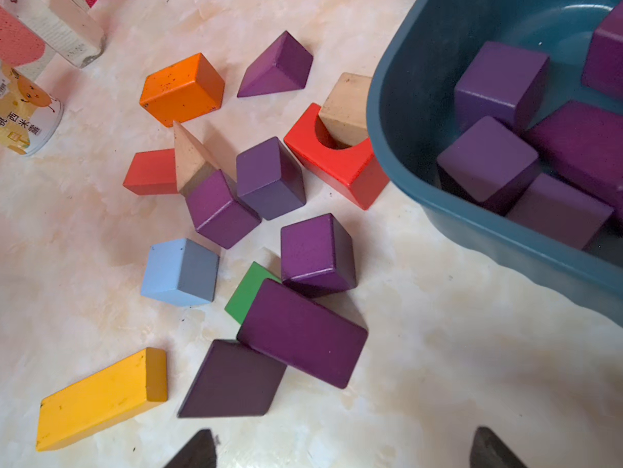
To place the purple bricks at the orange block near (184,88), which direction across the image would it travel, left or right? left
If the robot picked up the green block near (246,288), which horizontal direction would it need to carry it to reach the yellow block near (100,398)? left
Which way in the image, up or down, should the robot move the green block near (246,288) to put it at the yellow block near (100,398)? down
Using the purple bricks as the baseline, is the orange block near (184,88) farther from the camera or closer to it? farther
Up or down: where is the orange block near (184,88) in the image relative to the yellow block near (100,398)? up
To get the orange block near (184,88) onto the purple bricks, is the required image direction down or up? down
